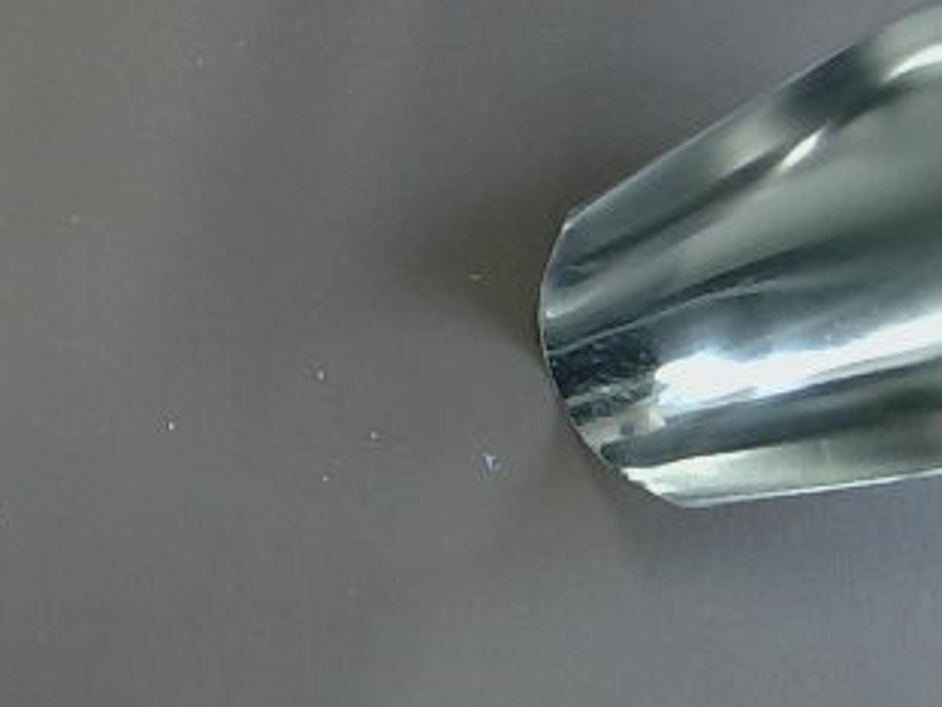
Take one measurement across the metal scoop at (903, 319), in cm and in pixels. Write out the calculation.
Actual size: about 9.6 cm
Opposite edges: (864, 38), (925, 475)
Size in pixels = sqrt((925 - 864)^2 + (475 - 38)^2) = 441 px
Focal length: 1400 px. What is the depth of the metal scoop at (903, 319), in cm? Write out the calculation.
Depth = focal length * actual size / size in pixels = 1400 * 9.6 / 441 = 30.5 cm
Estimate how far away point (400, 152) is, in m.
0.34
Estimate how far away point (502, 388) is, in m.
0.33
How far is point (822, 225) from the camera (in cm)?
31.2
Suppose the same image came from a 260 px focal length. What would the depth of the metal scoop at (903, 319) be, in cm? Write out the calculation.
Depth = focal length * actual size / size in pixels = 260 * 9.6 / 441 = 5.7 cm
